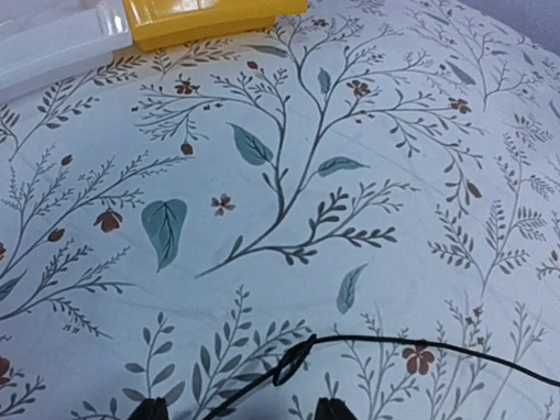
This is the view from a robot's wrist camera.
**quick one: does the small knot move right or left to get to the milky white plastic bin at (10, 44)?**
Left.

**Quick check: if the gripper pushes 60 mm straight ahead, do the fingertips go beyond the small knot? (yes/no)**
Yes.

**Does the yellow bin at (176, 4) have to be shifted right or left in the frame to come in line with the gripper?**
Right.

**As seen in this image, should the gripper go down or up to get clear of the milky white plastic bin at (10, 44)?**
Down.

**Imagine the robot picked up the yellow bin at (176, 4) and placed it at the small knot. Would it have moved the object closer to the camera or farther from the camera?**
Closer.

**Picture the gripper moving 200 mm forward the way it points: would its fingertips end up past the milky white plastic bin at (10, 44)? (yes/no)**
Yes.

